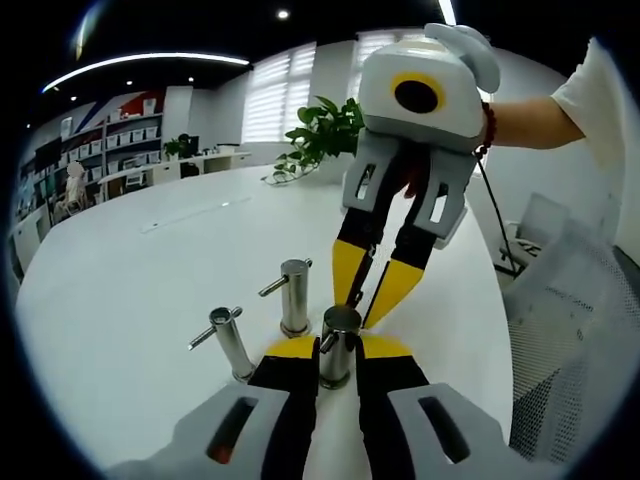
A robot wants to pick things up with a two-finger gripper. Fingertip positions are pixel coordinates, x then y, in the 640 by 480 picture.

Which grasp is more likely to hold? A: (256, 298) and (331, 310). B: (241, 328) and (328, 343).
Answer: A

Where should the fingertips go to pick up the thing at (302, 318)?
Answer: [[258, 287], [333, 315]]

